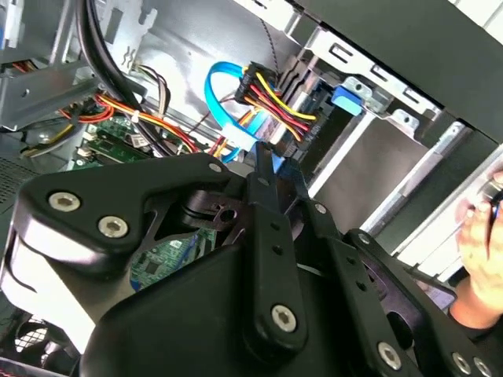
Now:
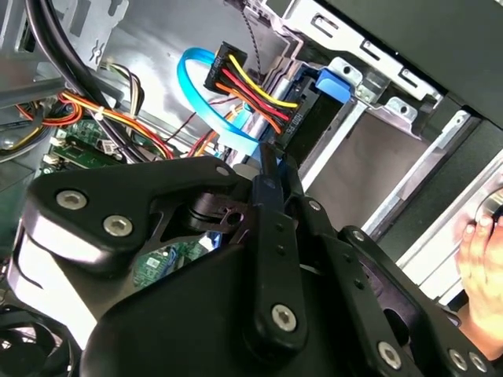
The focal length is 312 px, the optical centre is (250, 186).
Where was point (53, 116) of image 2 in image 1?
[85, 113]
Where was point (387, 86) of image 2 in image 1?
[393, 99]
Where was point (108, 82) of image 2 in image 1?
[133, 79]
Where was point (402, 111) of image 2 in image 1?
[406, 121]
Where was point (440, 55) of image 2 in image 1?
[439, 78]
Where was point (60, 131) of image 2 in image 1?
[91, 126]
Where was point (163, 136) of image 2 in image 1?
[185, 129]
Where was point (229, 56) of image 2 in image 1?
[257, 74]
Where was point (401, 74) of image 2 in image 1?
[405, 92]
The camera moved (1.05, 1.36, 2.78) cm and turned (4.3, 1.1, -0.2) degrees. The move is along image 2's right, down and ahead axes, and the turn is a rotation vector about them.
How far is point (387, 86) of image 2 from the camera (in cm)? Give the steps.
In image 1: (393, 99)
Lens distortion: small
Without the rotation = (393, 99) rotated by (-4.3, -1.1, 0.2) degrees = (384, 125)
Disparity in y = 125 - 86 = 39 px
Pixels from centre = 125 - 186 = -61 px
Depth = (focal length * move down - pixels from centre * move ahead) / disparity = (312 * 1.36 - (-61) * 2.78) / 39 = (424.32 - (-169.58)) / 39 = 593.9 / 39 = 15.2 cm
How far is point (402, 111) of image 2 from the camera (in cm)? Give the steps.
In image 1: (406, 121)
Lens distortion: small
Without the rotation = (406, 121) rotated by (-4.3, -1.1, 0.2) degrees = (397, 146)
Disparity in y = 146 - 111 = 35 px
Pixels from centre = 146 - 186 = -40 px
Depth = (focal length * move down - pixels from centre * move ahead) / disparity = (312 * 1.36 - (-40) * 2.78) / 35 = (424.32 - (-111.2)) / 35 = 535.52 / 35 = 15.3 cm
